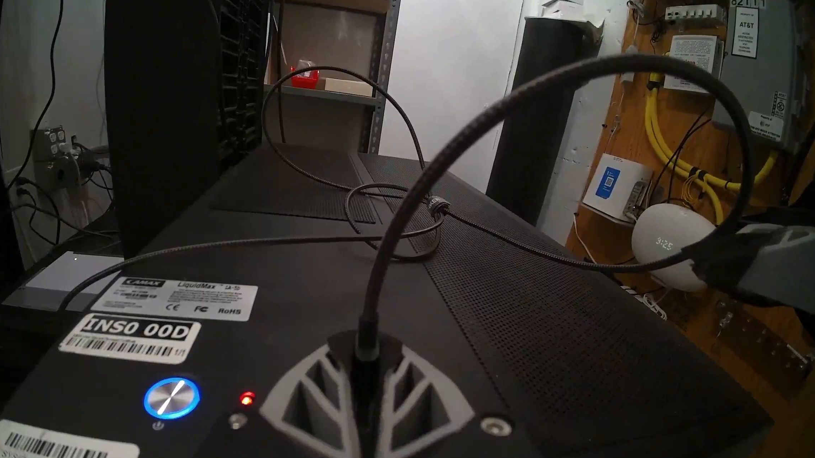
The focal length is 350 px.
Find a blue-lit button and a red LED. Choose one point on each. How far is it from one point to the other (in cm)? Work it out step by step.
Blue-lit button: at (170, 398), depth ≈ 10.6 cm
Red LED: at (248, 398), depth ≈ 11.2 cm
Difference across the image ≈ 2.5 cm
Depth difference = 11.2 - 10.6 = 0.6 cm
Straight-line distance = √(difference across the image² + depth difference²) = √(2.5² + 0.6²) = 2.6 cm
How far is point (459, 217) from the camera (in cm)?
33.4
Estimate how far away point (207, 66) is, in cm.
35.8
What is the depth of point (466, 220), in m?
0.331
